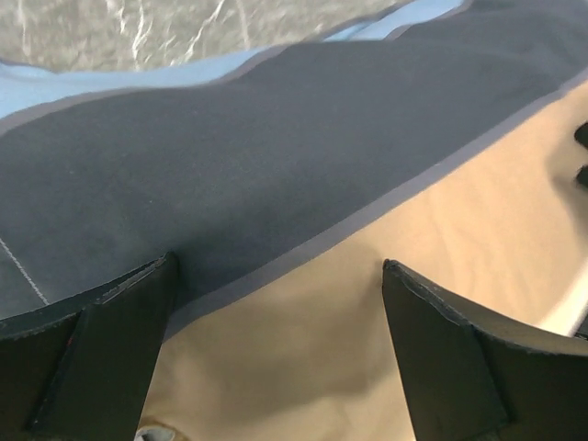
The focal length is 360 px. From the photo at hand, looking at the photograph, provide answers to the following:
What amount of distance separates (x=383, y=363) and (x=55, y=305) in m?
0.13

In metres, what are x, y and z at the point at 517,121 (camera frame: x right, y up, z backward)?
(0.138, 0.062, -0.218)

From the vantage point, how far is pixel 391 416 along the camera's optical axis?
15.4 cm

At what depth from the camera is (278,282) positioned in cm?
14.9

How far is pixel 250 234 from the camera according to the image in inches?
5.91

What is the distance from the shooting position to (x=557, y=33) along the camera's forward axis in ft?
0.86

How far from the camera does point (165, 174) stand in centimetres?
15.2

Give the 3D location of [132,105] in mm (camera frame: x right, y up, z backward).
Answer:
(-74, 55, -166)

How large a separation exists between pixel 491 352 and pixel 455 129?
162 mm

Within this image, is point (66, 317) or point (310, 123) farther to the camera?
point (310, 123)

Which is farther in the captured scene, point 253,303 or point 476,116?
point 476,116

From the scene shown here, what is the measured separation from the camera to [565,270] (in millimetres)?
215

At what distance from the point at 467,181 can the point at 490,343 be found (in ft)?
0.47

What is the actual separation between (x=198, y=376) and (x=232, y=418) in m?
0.02

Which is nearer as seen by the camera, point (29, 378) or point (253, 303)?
point (29, 378)

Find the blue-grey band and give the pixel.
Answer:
(230, 165)

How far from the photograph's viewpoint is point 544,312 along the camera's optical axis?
20.3 centimetres

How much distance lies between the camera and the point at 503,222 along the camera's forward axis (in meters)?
0.20
